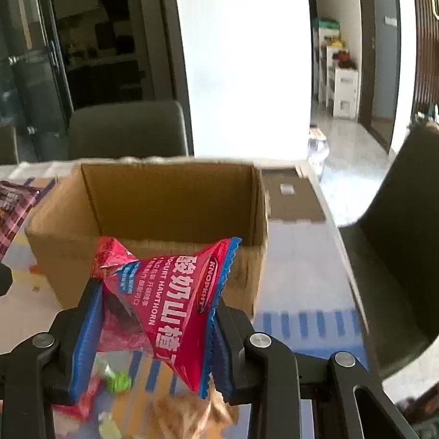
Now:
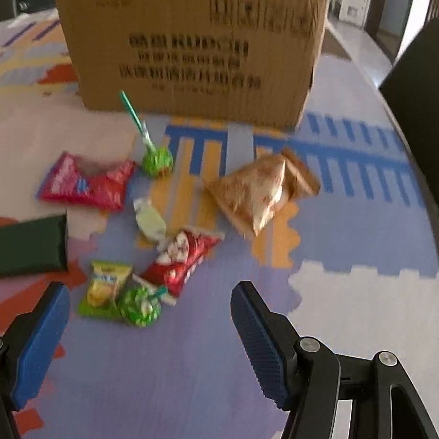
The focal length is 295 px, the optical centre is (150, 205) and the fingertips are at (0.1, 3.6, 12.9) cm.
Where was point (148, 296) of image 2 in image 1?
out of view
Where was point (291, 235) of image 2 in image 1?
out of view
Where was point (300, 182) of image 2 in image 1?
[223, 414]
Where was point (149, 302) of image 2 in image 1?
out of view
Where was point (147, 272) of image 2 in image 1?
out of view
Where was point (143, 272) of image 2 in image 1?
out of view
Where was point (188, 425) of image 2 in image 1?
out of view
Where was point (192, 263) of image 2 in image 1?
out of view
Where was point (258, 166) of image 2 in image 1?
[193, 399]
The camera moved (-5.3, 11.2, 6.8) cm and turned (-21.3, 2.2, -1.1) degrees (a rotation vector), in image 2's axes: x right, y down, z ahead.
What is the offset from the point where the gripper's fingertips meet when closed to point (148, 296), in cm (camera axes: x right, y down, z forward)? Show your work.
Match in image 1: out of view, so can't triangulate
Depth ~ 17.5 cm
Right of the camera ~ -0.2 cm
Down from the camera ~ 5.6 cm
Offset = (right, down, depth) - fingertips = (-0.2, 5.6, 17.5) - (0.1, 3.6, 12.9) = (-0.3, 2.0, 4.6) cm
Would the fingertips close on that exact spot? no
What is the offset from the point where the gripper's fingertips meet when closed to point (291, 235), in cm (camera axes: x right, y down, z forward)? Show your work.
Match in image 1: out of view, so can't triangulate
Depth ~ 20.6 cm
Right of the camera ~ 10.8 cm
Down from the camera ~ 2.3 cm
Offset = (right, down, depth) - fingertips = (10.8, 2.3, 20.6) - (0.1, 3.6, 12.9) = (10.7, -1.3, 7.7) cm
Would the fingertips close on that exact spot? no
